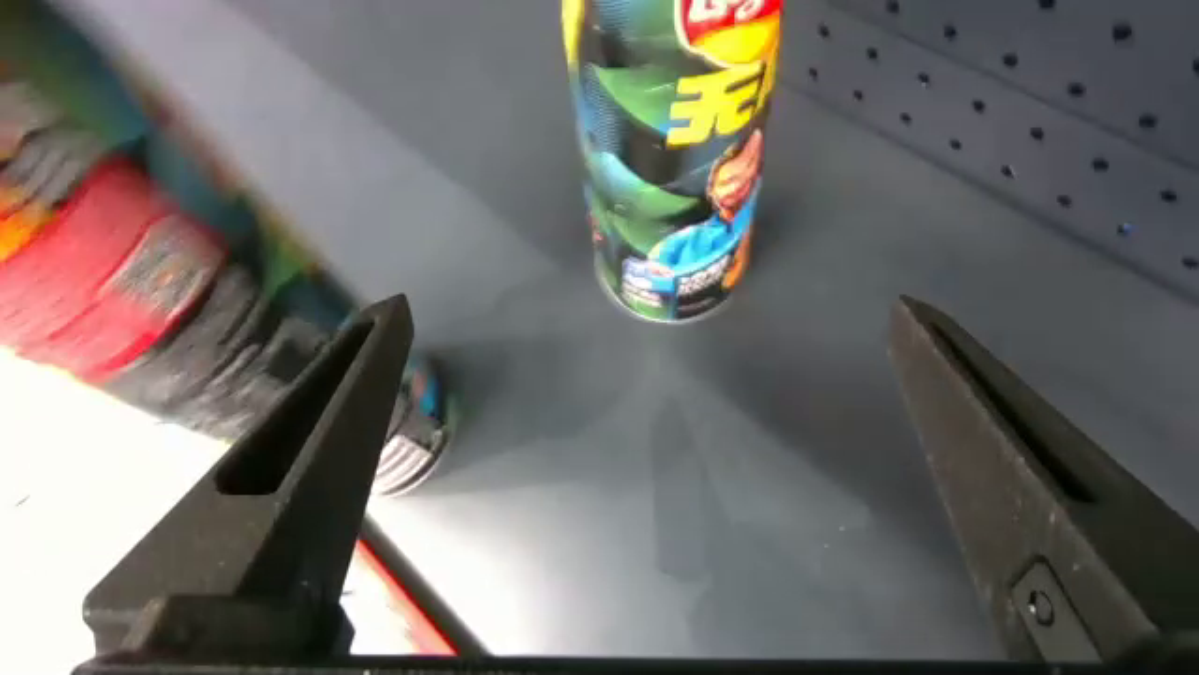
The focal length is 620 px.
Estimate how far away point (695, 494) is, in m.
0.238
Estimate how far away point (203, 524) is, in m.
0.073
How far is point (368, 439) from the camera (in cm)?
10.2
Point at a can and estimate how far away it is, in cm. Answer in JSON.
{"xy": [671, 59], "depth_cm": 14.6}
